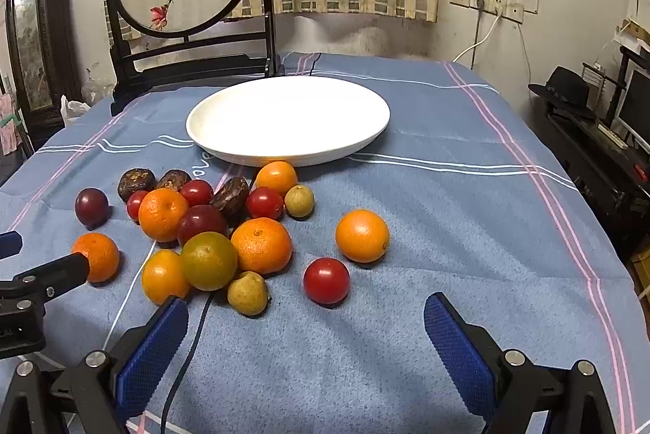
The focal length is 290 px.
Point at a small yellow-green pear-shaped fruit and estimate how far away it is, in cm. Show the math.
Position in the image: (247, 292)
Edges: (234, 279), (264, 309)
Apparent size = √((264 - 234)² + (309 - 279)²) = 42 px
True size ≈ 2.7 cm
Distance = focal length · true size / apparent size = 290 · 2.7 / 42 = 18.6 cm
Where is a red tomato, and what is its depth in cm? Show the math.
Position in the image: (326, 280)
Edges: (326, 257), (326, 307)
Apparent size = 307 - 257 = 50 px
True size ≈ 3.2 cm
Distance = focal length · true size / apparent size = 290 · 3.2 / 50 = 18.6 cm
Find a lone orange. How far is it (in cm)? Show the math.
Position in the image: (362, 235)
Edges: (337, 224), (387, 249)
Apparent size = √((387 - 337)² + (249 - 224)²) = 56 px
True size ≈ 3.9 cm
Distance = focal length · true size / apparent size = 290 · 3.9 / 56 = 20.2 cm
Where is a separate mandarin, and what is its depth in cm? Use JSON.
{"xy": [99, 256], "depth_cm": 18.7}
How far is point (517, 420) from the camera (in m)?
0.040
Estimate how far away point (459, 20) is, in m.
0.866
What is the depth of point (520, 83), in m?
0.945
